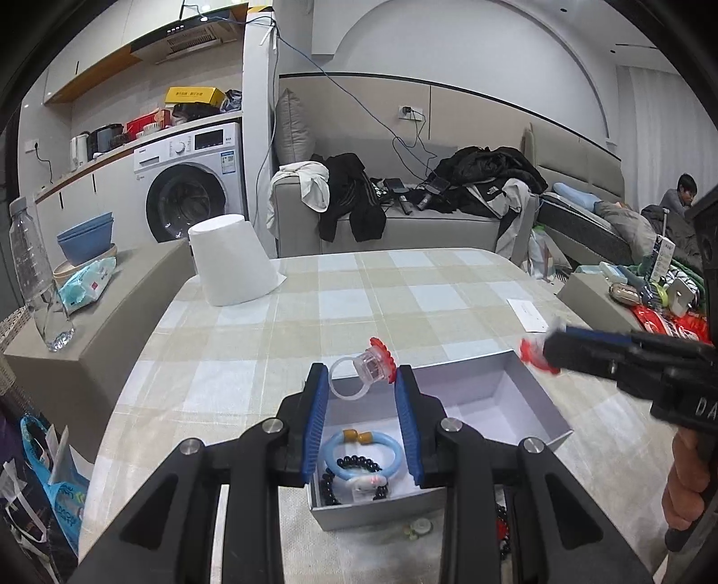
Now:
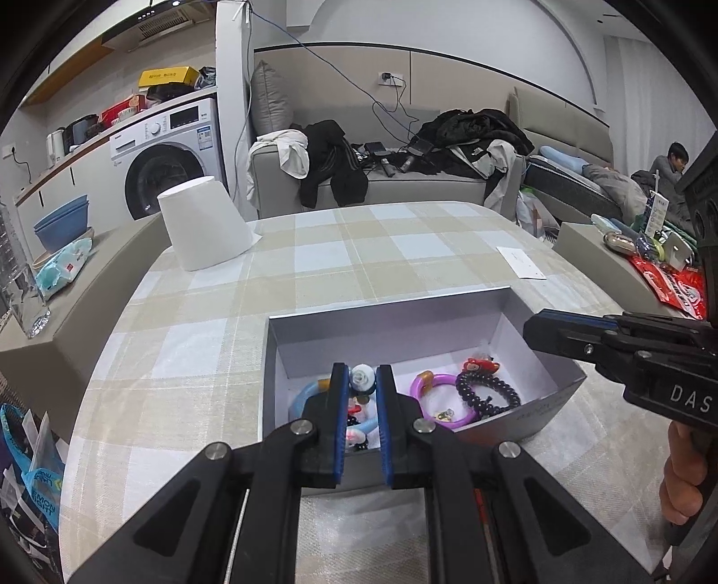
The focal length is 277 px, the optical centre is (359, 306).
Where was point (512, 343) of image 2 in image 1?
[514, 401]
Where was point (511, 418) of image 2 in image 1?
hidden
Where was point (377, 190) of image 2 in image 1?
[394, 227]
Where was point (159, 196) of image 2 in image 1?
[191, 232]
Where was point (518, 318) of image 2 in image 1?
[519, 377]
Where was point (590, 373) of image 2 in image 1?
[581, 424]
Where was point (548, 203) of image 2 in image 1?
[559, 241]
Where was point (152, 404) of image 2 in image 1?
[185, 436]
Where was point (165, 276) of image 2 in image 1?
[191, 308]
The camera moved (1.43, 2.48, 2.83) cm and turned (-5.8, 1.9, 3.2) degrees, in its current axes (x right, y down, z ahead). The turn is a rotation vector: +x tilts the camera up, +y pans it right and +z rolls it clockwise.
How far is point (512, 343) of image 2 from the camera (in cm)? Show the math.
In image 1: (514, 401)
Lens distortion: too large to triangulate
Depth by eye ≈ 19.4 cm
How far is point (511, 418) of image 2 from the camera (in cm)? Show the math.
In image 1: hidden, so can't triangulate
Depth by eye ≈ 11.5 cm
